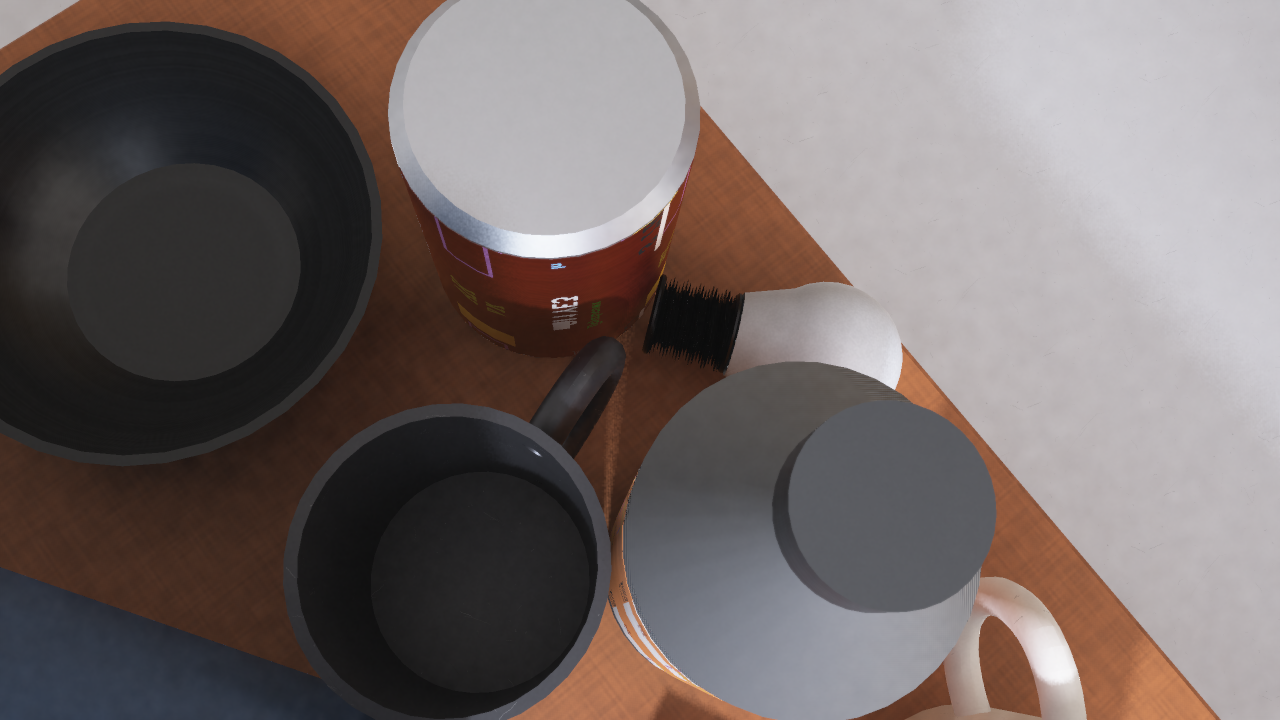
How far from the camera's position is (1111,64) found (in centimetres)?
115.2

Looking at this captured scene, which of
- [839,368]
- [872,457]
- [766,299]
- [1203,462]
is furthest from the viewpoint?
[1203,462]

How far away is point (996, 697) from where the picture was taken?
1.153 feet

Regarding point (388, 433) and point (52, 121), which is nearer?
point (388, 433)

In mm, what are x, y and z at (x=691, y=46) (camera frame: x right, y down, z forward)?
(51, -309, 1127)

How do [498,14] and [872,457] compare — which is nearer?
[872,457]

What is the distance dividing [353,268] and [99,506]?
106mm

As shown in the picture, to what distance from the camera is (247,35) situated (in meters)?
0.385

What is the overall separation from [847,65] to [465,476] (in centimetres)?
88.5

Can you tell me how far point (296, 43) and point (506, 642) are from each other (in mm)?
210

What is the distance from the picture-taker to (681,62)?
27.4 centimetres

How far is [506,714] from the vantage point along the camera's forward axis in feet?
0.806

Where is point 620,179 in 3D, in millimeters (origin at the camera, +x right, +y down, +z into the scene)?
(-5, -42, 265)

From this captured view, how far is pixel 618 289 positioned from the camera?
1.007ft

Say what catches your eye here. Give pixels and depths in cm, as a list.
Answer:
- bottle [838, 527]: 16.1 cm
- can [546, 162]: 26.5 cm

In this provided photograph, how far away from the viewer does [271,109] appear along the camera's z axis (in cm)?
35.7

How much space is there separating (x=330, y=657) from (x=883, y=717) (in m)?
0.177

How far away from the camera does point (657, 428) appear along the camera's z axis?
0.364 m
